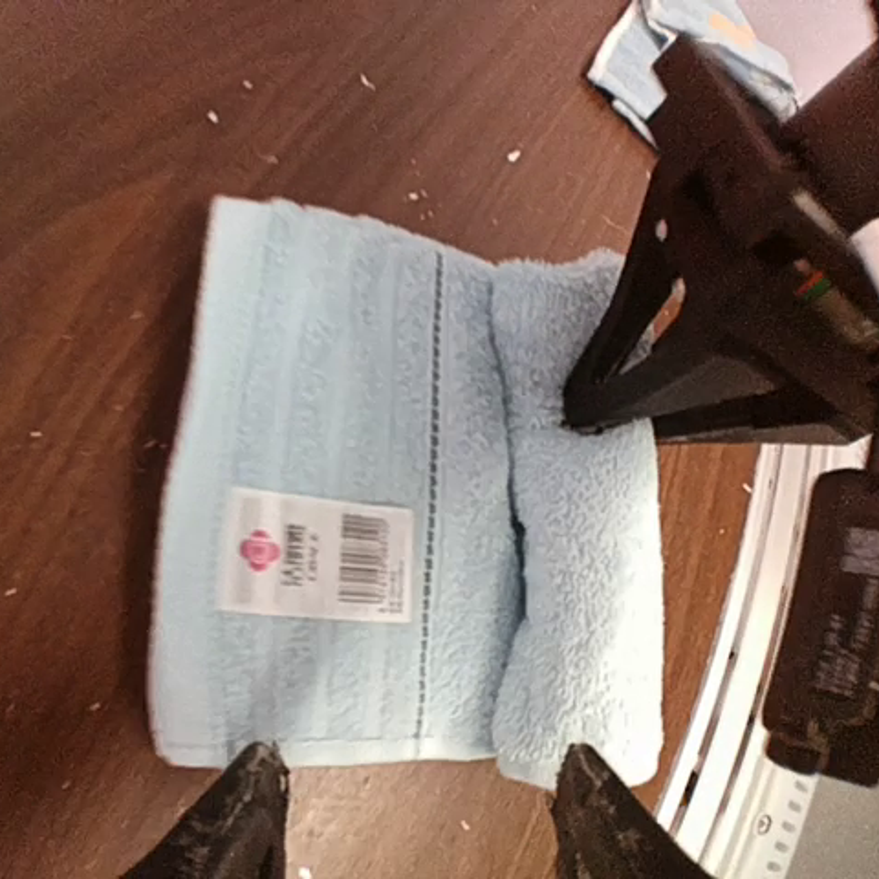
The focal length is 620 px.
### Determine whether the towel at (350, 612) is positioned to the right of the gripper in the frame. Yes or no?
No

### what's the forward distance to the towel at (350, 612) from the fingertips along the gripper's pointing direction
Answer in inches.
About 2.3 inches along the axis.

